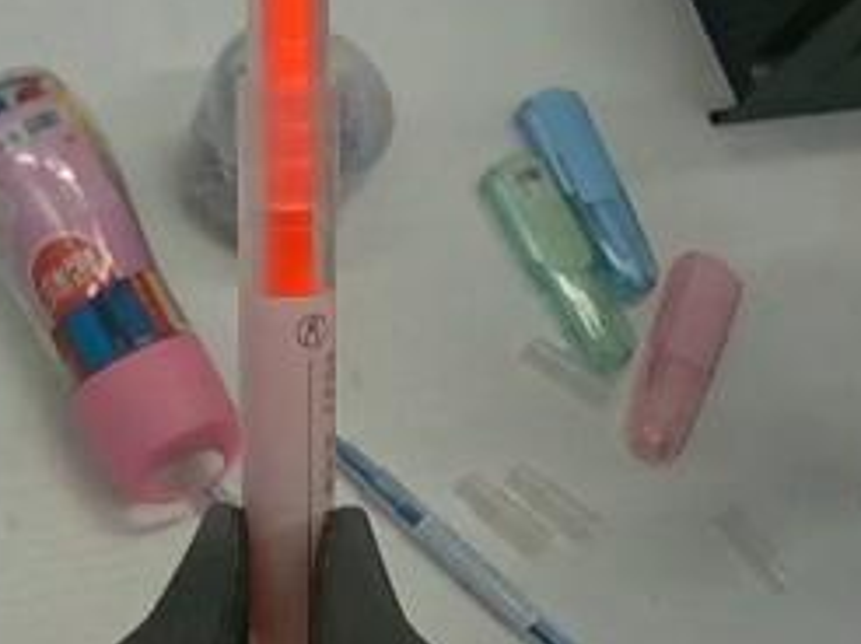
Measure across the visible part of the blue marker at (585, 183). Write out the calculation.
Real size ≈ 8.5 cm
Edge pixels: (539, 91), (641, 295)
Size in the image = √((641 − 539)² + (295 − 91)²) = 228 px
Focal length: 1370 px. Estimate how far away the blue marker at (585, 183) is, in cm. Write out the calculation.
Distance = focal length × real size / size in the image = 1370 × 8.5 / 228 = 51.1 cm
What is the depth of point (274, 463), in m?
0.139
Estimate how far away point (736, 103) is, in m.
0.537
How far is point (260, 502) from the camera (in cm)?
13.9
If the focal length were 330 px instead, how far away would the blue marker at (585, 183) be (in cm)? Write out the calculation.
Distance = focal length × real size / size in the image = 330 × 8.5 / 228 = 12.3 cm
